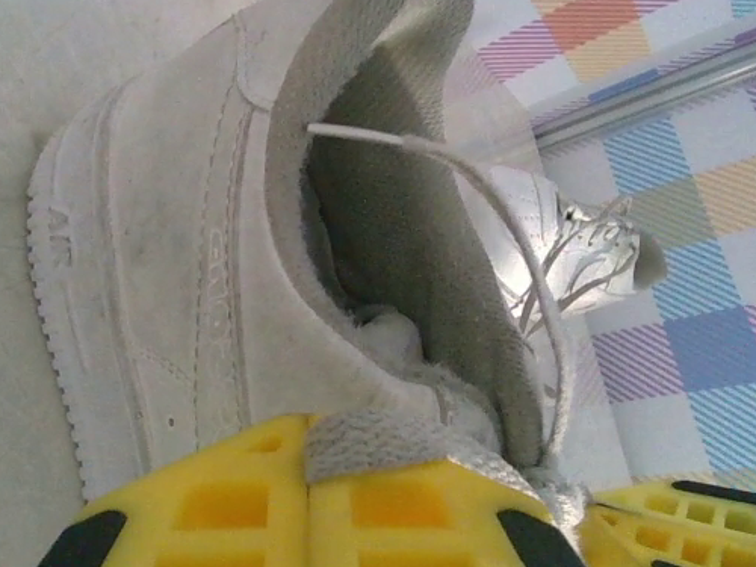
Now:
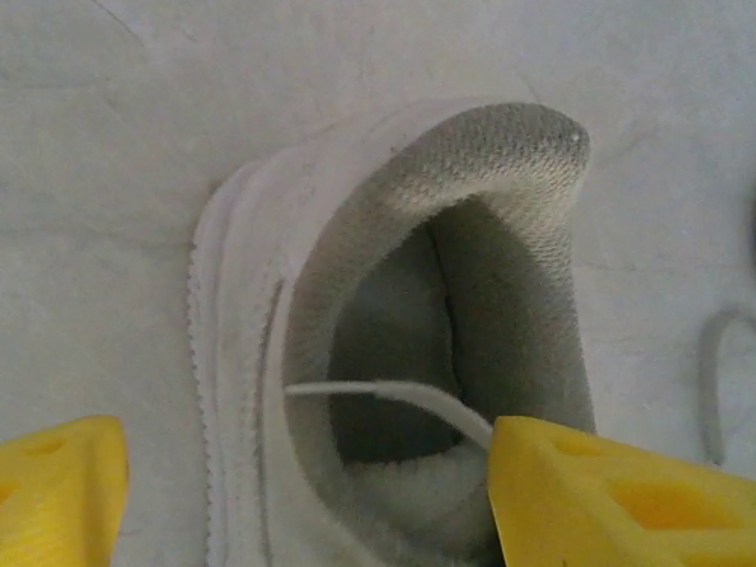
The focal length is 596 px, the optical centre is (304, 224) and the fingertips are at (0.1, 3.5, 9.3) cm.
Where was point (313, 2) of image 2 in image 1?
out of view
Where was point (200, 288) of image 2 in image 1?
[65, 221]
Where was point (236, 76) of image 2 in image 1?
[45, 30]
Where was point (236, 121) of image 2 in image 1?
[51, 75]
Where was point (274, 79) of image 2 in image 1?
[81, 42]
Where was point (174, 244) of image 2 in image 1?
[3, 197]
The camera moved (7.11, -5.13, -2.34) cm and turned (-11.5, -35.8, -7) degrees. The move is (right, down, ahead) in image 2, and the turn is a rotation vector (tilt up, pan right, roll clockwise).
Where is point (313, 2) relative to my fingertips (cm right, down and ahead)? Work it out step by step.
Same point in image 1: out of view, so can't triangulate
Estimated depth ≈ 21.8 cm
Right of the camera = (x − centre x) × depth ÷ focal length = (313 − 304) × 21.8 ÷ 596 = 0.3 cm
Down from the camera = (y − centre y) × depth ÷ focal length = (2 − 224) × 21.8 ÷ 596 = -8.1 cm
Offset = (right, down, depth) − fingertips = (0.3, -8.1, 21.8) − (0.1, 3.5, 9.3) = (0.2, -11.6, 12.5) cm
Between the fingers? no
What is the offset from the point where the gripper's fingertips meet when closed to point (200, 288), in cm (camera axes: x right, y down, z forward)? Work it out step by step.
Same point in image 1: (65, 221)
Lens distortion: small
Corrected for the turn = (65, 221) rotated by (11.5, 35.8, 7) degrees = (461, 93)
Shift in x = 461 − 200 = 261 px
Pixels from centre = 461 − 304 = 157 px
Depth = (focal length × move right − pixels from centre × move ahead) ÷ shift = (596 × 7.11 − 157 × (-2.34)) ÷ 261 = (4237.56 − (-367.38)) ÷ 261 = 4604.94 ÷ 261 = 17.6 cm
Right of the camera = (x − centre x) × depth ÷ focal length = (200 − 304) × 17.6 ÷ 596 = -3.1 cm
Down from the camera = (y − centre y) × depth ÷ focal length = (288 − 224) × 17.6 ÷ 596 = 1.9 cm
Offset = (right, down, depth) − fingertips = (-3.1, 1.9, 17.6) − (0.1, 3.5, 9.3) = (-3.2, -1.6, 8.3) cm
Between the fingers? no
